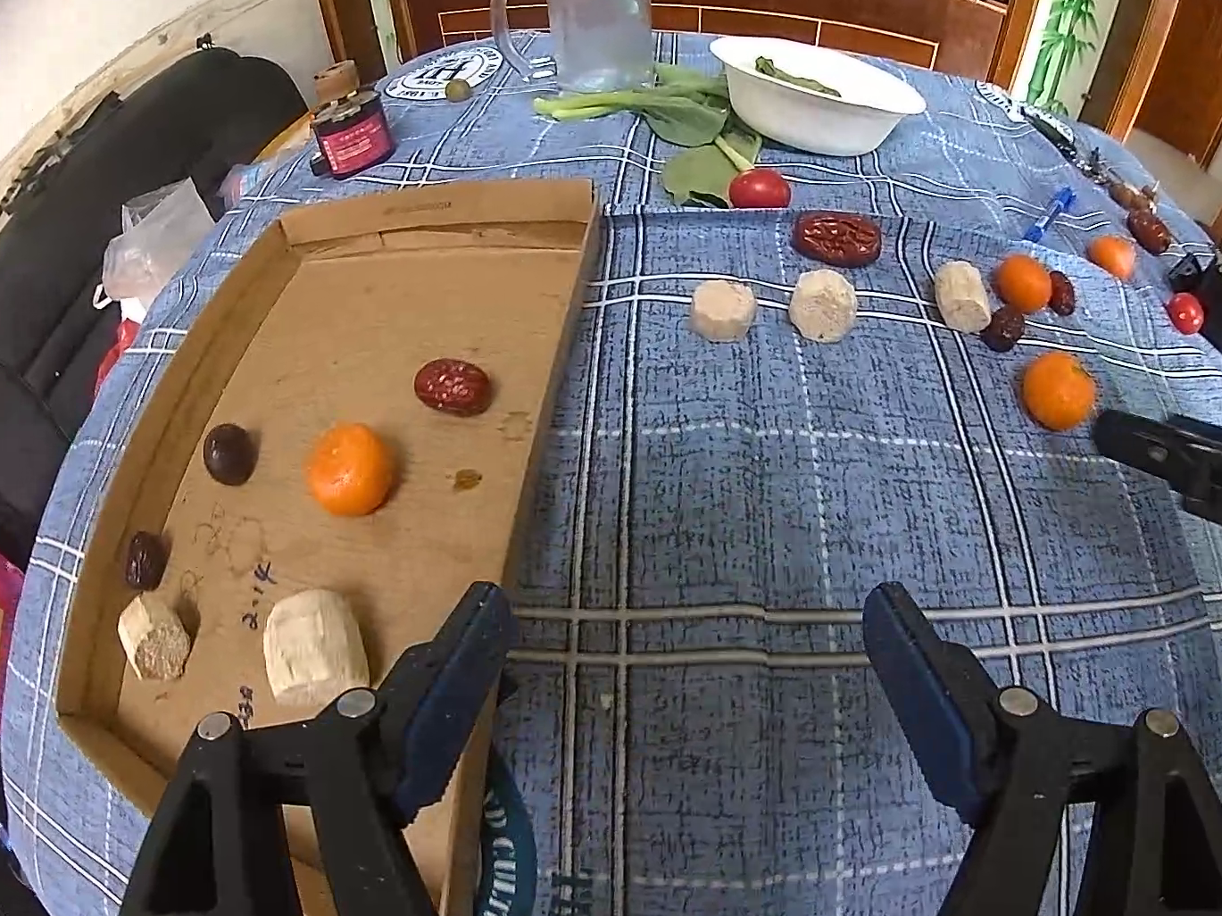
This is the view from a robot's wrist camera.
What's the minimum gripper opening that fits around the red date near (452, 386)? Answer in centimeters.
2.2 centimeters

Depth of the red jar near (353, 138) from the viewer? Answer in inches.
12.0 inches

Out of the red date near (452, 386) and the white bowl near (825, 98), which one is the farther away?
the white bowl

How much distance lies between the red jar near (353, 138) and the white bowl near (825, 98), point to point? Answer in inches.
12.9 inches

